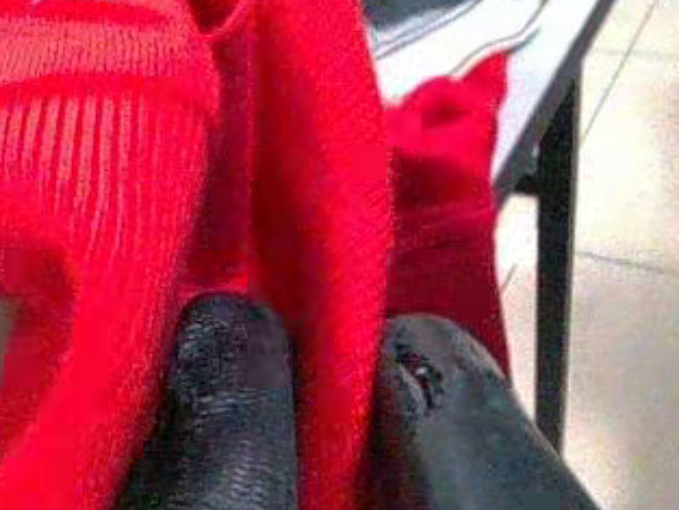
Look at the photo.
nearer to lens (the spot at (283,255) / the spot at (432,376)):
the spot at (432,376)
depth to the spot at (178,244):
7.3 centimetres
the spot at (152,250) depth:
7.1 centimetres
